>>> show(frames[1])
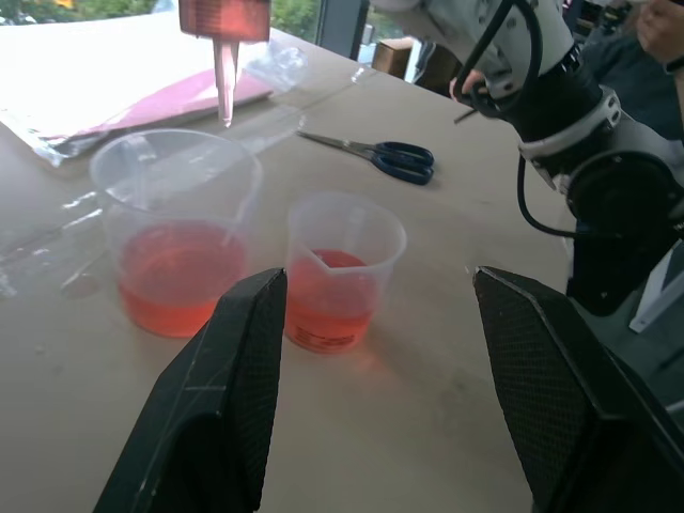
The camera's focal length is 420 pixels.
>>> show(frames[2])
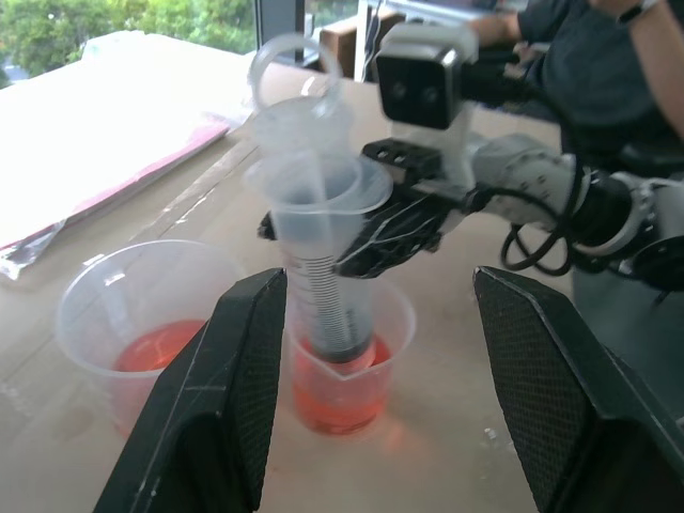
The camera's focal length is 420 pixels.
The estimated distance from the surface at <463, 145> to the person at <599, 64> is 84 cm.
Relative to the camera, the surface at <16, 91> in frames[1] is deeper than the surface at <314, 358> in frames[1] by 13 cm.
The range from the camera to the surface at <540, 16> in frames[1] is 24 cm.
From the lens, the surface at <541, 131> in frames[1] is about 28 cm away.
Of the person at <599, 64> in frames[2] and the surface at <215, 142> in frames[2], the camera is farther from the person at <599, 64> in frames[2].
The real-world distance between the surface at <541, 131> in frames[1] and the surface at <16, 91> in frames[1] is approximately 47 cm.
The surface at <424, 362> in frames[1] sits 30 cm from the camera.
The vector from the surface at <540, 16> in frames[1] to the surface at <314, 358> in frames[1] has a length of 25 cm.
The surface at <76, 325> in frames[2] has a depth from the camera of 22 cm.
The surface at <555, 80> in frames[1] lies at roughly 26 cm from the camera.
